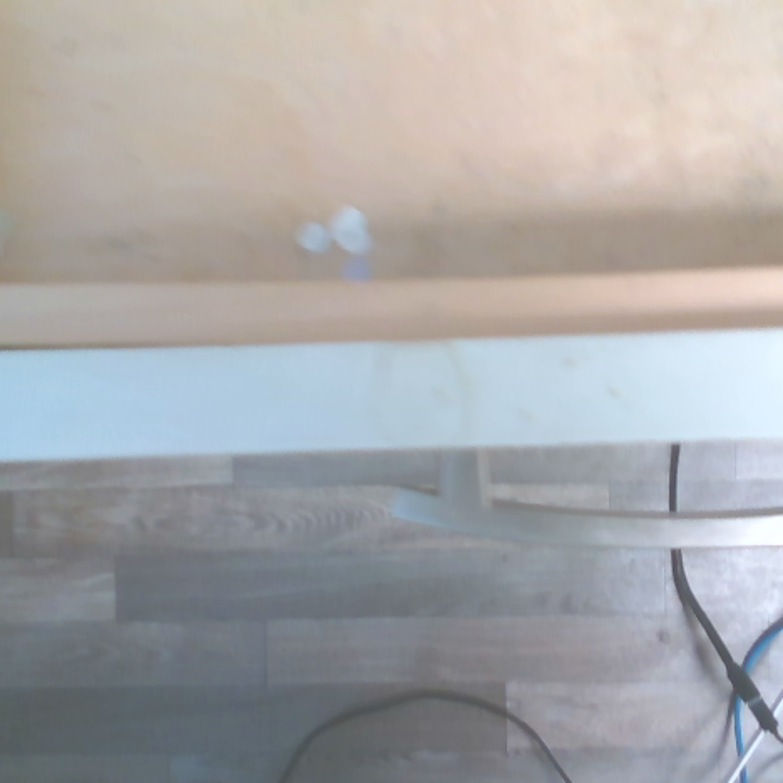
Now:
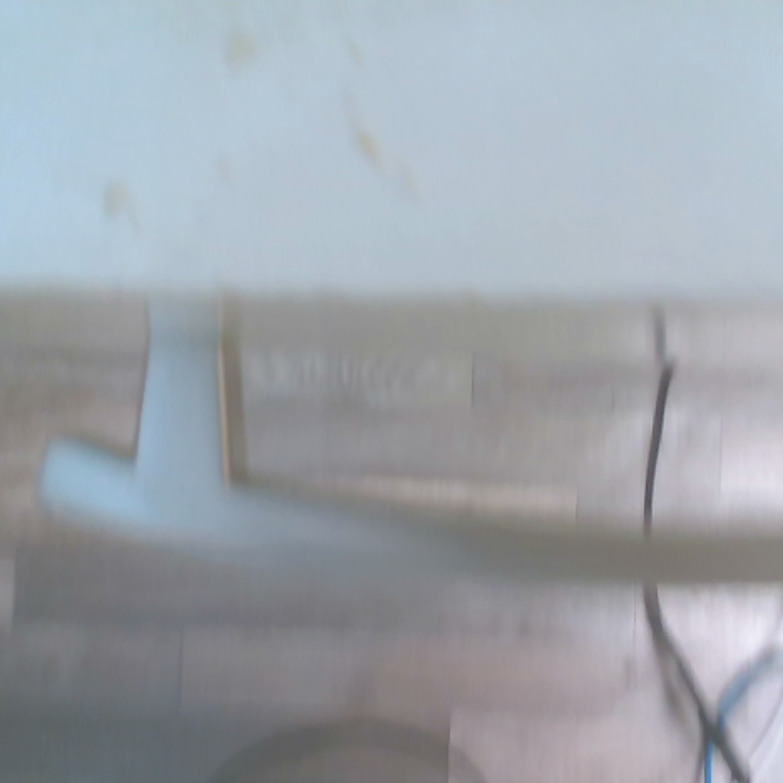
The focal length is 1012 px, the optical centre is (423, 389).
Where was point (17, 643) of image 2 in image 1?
[120, 641]
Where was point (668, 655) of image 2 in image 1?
[697, 625]
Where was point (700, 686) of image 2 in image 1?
[726, 650]
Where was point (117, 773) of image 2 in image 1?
[214, 752]
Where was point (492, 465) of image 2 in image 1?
[532, 464]
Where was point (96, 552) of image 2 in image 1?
[185, 558]
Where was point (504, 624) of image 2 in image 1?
[549, 604]
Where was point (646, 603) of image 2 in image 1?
[676, 583]
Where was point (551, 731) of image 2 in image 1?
[596, 697]
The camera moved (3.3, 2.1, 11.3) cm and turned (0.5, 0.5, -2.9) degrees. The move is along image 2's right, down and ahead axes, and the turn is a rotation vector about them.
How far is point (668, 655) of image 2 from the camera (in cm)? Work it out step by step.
Match in image 1: (697, 625)
Lens distortion: small
Corrected for the turn = (697, 625) rotated by (-0.5, -0.5, 2.9) degrees = (676, 647)
Parallax in x = 676 - 668 = 8 px, too small to triangulate
Depth ≈ 89.6 cm
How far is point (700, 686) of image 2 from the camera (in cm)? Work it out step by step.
Match in image 1: (726, 650)
Lens distortion: small
Corrected for the turn = (726, 650) rotated by (-0.5, -0.5, 2.9) degrees = (703, 674)
Parallax in y = 674 - 686 = -12 px
Pixels from centre = 674 - 389 = 285 px
Depth = (focal length · move down - pixels from centre · move ahead) / parallax = (1012 · 2.1 - 285 · 11.3) / (-12) = (2125.2 - 3220.5) / (-12) = -1095.3 / (-12) = 91.3 cm
